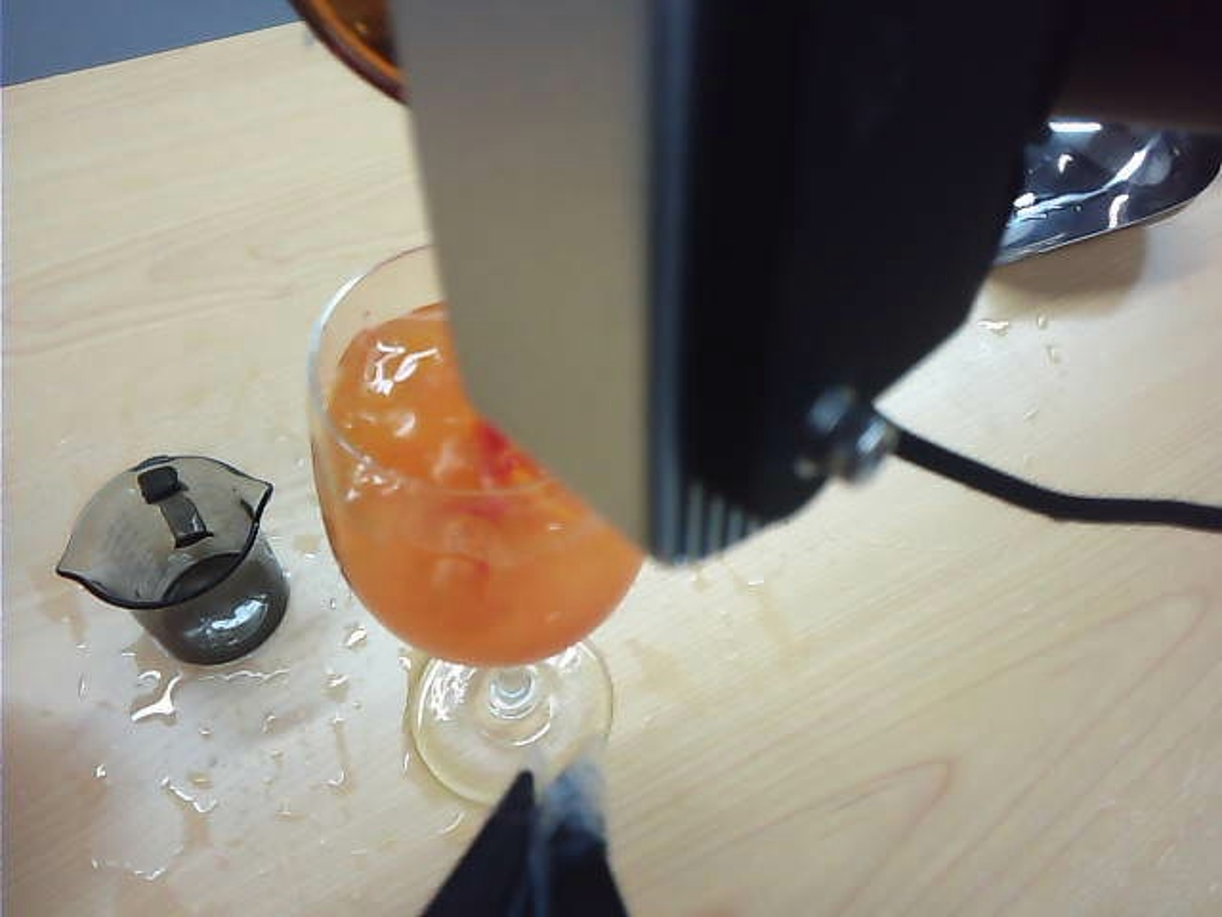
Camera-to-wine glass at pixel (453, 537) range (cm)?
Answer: 16.3
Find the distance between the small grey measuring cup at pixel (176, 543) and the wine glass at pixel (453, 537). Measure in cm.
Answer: 22.6
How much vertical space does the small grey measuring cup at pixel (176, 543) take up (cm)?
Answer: 6.2
